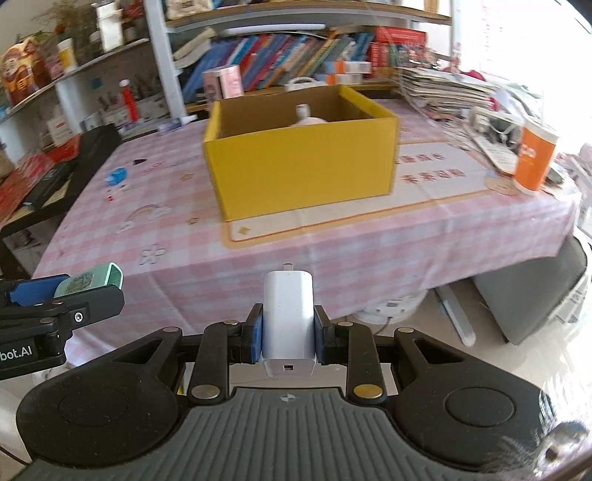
| camera-to-point (x=137, y=332) distance | 0.39 meters |
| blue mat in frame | no |
| point (x=222, y=315) vs point (x=90, y=78) closest | point (x=222, y=315) |
| the open yellow cardboard box seen at (x=303, y=166) range from camera | 0.32 meters |
